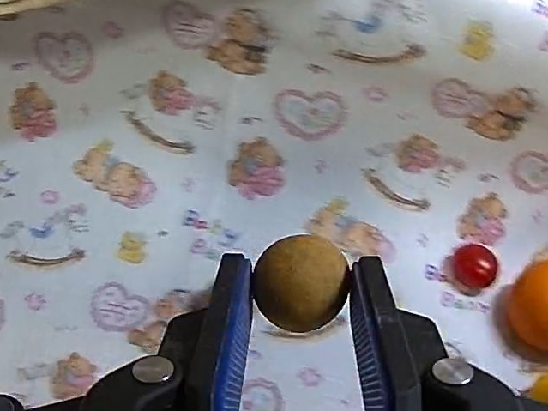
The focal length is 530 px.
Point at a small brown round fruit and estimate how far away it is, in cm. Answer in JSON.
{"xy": [299, 272], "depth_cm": 11.6}
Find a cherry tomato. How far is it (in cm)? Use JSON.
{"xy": [471, 264], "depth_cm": 26.2}
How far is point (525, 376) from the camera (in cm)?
23.2
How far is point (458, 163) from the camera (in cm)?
27.4
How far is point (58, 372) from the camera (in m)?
0.196
